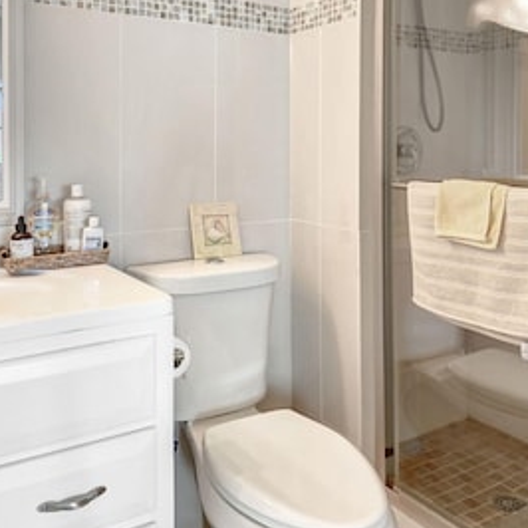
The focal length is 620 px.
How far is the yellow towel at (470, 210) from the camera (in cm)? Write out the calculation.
Opposite edges: (435, 213), (505, 213)
True span ≈ 17.5 cm
Apparent span = 505 − 435 = 70 px
Distance = focal length × true span / apparent span = 620 × 17.5 / 70 = 155.0 cm
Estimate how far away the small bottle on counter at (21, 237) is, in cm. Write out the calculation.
Opposite edges: (22, 215), (21, 259)
True span ≈ 10.5 cm
Apparent span = √((22 − 21)² + (259 − 215)²) = 44 px
Distance = focal length × true span / apparent span = 620 × 10.5 / 44 = 148.0 cm
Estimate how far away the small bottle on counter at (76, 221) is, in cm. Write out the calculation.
Opposite edges: (75, 183), (77, 250)
True span ≈ 16.9 cm
Apparent span = √((77 − 75)² + (250 − 183)²) = 67 px
Distance = focal length × true span / apparent span = 620 × 16.9 / 67 = 156.4 cm
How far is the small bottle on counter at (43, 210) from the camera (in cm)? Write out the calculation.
Opposite edges: (39, 177), (48, 253)
True span ≈ 19.0 cm
Apparent span = √((48 − 39)² + (253 − 177)²) = 77 px
Distance = focal length × true span / apparent span = 620 × 19.0 / 77 = 153.0 cm
